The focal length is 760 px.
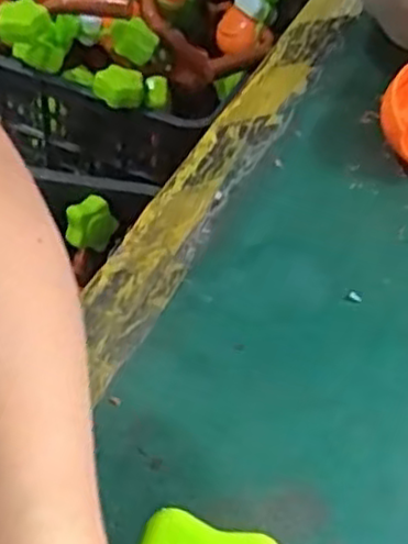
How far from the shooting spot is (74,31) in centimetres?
118.1

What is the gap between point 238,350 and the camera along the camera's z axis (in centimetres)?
43.1

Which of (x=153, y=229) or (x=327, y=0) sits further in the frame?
(x=327, y=0)

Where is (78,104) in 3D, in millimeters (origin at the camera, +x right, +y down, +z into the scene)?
(-201, -261, 1256)

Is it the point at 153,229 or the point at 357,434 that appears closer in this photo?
the point at 357,434

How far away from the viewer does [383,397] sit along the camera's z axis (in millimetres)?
422

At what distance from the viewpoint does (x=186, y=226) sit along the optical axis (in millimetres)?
492

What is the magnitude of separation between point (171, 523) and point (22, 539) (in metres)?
0.075

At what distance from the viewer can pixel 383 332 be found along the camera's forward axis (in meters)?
0.458

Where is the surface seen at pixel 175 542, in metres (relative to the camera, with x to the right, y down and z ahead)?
(-0.010, 0.096, 0.260)

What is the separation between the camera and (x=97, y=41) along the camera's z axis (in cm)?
120.2

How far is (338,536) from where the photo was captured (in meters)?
0.357

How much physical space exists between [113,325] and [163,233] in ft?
0.266

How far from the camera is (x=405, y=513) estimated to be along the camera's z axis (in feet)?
1.217

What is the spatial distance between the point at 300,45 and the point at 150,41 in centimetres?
53.0

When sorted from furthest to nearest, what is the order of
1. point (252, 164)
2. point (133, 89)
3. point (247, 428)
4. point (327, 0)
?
point (133, 89)
point (327, 0)
point (252, 164)
point (247, 428)

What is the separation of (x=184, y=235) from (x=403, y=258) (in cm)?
13.8

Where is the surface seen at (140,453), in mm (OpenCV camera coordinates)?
(-32, 92, 377)

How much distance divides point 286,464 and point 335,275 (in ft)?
0.465

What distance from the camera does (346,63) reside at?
0.652 meters

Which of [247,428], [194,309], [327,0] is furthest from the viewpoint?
[327,0]

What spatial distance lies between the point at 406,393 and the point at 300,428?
69mm
